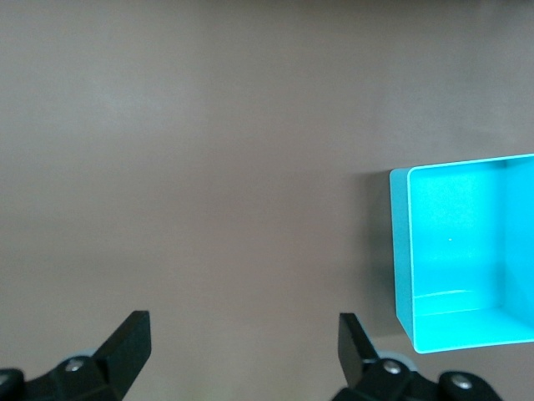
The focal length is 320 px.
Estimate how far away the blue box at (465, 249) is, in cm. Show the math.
Real size ≈ 32.8 cm
Edge pixels: (461, 162), (470, 347)
Apparent size = √((470 − 461)² + (347 − 162)²) = 185 px
Depth = focal length × real size ÷ apparent size = 320 × 32.8 ÷ 185 = 56.7 cm
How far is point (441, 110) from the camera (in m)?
0.586
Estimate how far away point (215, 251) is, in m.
0.622
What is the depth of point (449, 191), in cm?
60.9
